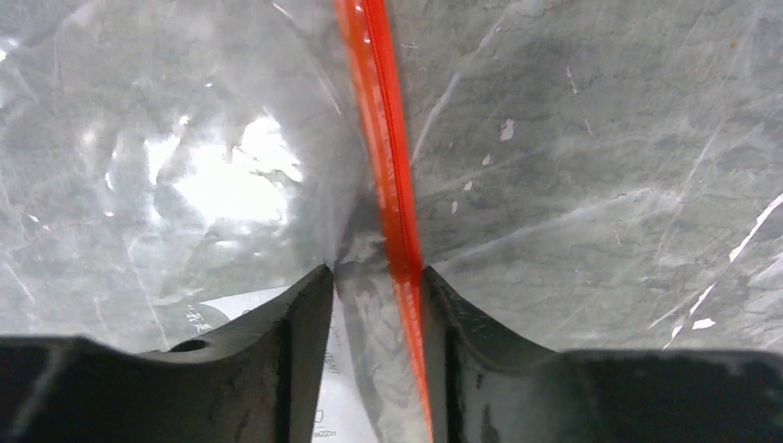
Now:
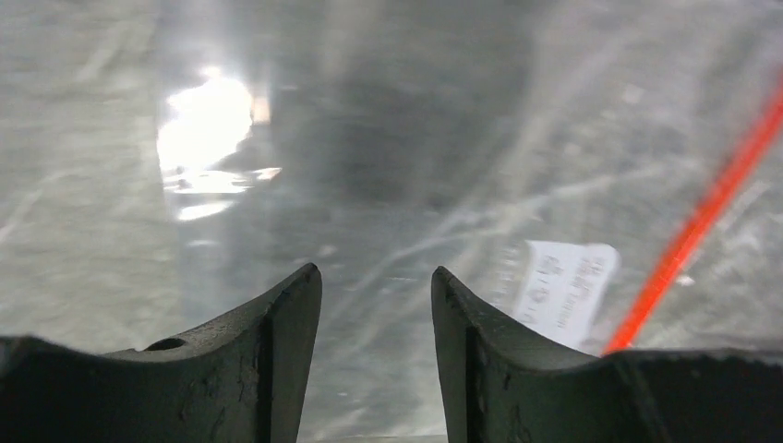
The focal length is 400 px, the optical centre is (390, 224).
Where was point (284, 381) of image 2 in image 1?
on the gripper
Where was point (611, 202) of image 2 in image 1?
[541, 254]
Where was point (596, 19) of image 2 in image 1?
[411, 60]
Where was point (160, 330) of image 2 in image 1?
hidden
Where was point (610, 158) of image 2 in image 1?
[514, 207]
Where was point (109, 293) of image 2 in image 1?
hidden
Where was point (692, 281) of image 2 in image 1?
[715, 323]
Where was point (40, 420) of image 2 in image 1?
on the gripper
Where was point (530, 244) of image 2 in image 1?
hidden
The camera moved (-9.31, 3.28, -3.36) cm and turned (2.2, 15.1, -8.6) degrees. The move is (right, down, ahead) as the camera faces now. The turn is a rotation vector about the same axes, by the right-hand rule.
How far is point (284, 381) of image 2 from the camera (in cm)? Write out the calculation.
Same point in image 1: it moves with the camera, so can't triangulate
Depth: about 10.0 cm
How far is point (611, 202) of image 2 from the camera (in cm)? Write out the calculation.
Same point in image 1: (541, 254)
Lens distortion: small
Without the rotation = (541, 254) rotated by (-2.2, -15.1, 8.6) degrees = (423, 281)
Disparity in x = 423 - 611 = -188 px
Pixels from centre = 423 - 390 = 33 px
Depth = (focal length * move right - pixels from centre * move ahead) / disparity = (400 * (-9.31) - 33 * (-3.36)) / (-188) = (-3724 - (-110.88)) / (-188) = -3613.12 / (-188) = 19.2 cm
